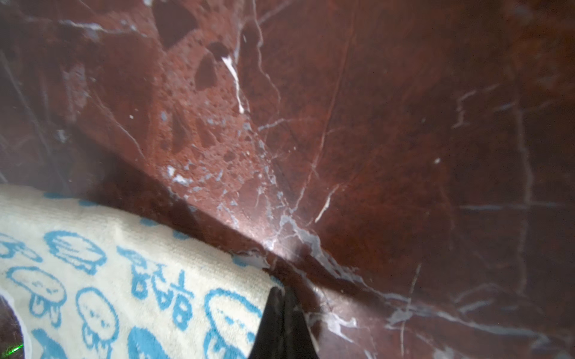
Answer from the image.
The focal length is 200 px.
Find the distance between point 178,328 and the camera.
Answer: About 127 millimeters
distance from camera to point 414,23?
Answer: About 75 millimeters
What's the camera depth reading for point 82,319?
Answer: About 156 millimeters
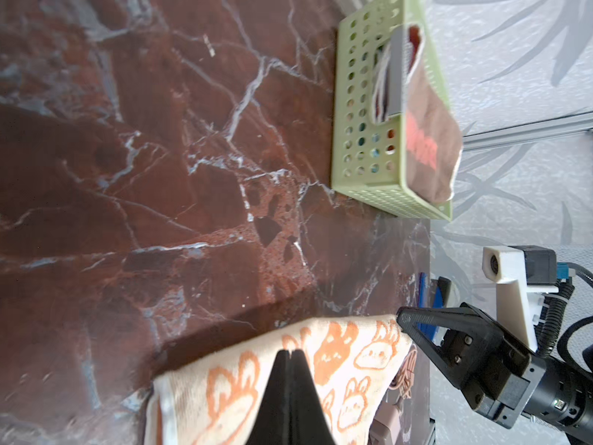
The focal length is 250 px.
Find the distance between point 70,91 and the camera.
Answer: About 111 millimeters
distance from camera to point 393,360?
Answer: About 274 millimeters
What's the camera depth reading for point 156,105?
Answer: About 140 millimeters
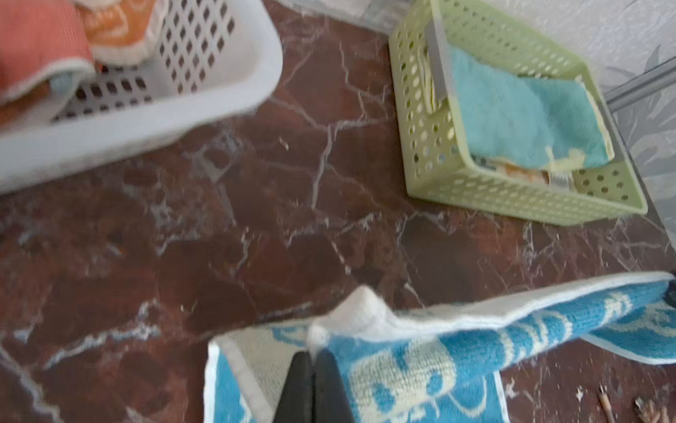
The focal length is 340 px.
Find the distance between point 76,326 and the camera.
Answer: About 184 millimeters
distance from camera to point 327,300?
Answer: About 267 millimeters
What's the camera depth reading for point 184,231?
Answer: About 226 millimeters
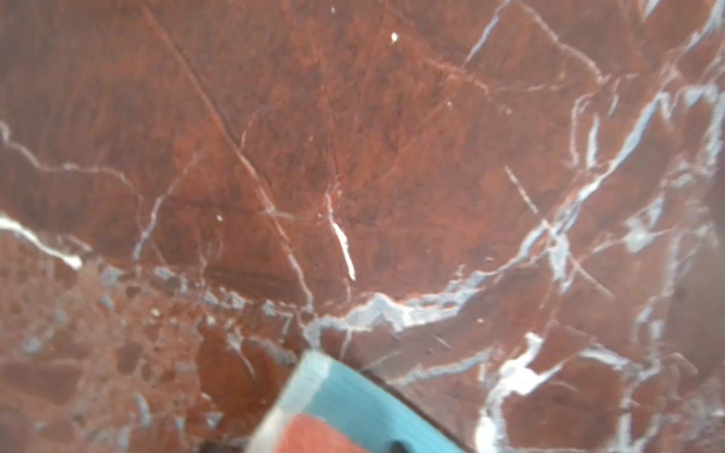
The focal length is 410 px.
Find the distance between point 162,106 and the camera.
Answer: About 86 millimeters
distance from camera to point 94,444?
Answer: About 85 millimeters
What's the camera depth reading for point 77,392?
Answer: About 84 millimeters
